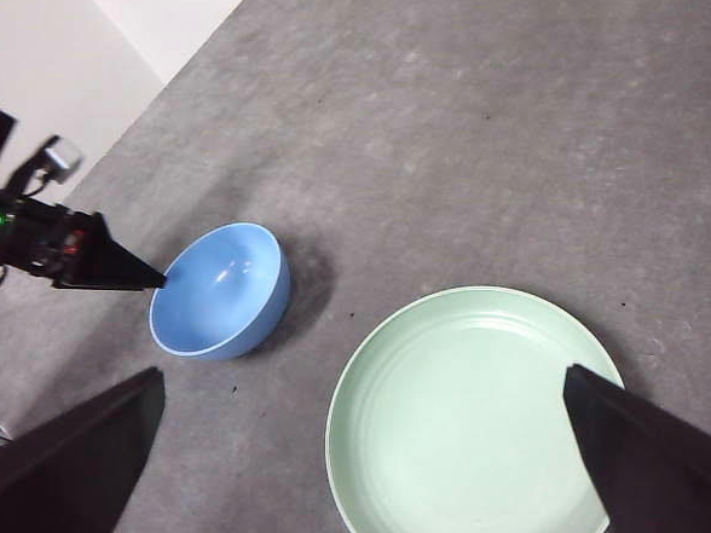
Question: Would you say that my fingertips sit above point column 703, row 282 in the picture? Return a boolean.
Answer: false

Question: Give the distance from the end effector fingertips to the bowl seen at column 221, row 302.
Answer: about 42.1 cm

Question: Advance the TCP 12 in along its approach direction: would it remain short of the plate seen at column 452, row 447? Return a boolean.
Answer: false

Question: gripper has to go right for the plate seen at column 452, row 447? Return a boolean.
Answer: true

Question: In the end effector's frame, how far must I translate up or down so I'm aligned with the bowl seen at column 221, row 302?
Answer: 16.2 cm down

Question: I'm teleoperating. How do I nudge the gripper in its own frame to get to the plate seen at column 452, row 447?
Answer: 5.9 cm right, 18.3 cm down, 18.9 cm forward

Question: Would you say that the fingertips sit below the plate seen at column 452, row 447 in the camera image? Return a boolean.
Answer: false

